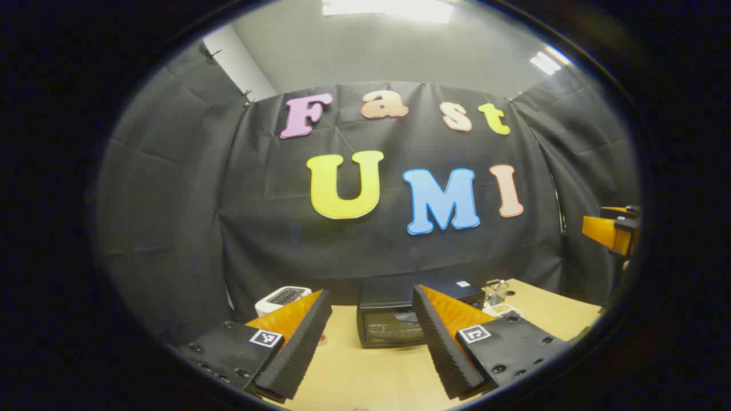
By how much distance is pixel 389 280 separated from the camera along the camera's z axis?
0.59 meters

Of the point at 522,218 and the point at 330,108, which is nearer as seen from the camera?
the point at 522,218

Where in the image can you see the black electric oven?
(394, 319)

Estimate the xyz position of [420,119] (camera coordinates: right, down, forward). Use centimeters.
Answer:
(30.3, -57.0, 87.3)

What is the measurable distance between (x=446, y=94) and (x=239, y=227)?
1545mm

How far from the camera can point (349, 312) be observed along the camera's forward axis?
66.3cm

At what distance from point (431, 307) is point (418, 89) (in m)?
1.30

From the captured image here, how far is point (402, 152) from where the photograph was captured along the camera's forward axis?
841mm

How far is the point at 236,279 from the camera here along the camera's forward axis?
71.7 centimetres

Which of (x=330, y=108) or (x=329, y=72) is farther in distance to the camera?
(x=329, y=72)

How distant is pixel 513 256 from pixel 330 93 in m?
1.54

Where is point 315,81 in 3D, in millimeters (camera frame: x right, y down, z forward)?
(-670, -1940, 1805)

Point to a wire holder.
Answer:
(495, 292)

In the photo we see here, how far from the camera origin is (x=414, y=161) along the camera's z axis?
2.724 feet

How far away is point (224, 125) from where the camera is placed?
748 millimetres

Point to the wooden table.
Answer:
(365, 371)

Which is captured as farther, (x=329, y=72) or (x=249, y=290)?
(x=329, y=72)

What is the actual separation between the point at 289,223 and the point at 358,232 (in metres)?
0.32

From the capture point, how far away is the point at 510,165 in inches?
31.35

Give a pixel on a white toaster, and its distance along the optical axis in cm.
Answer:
[282, 298], 48.6 cm

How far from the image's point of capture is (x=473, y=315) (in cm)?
8.3
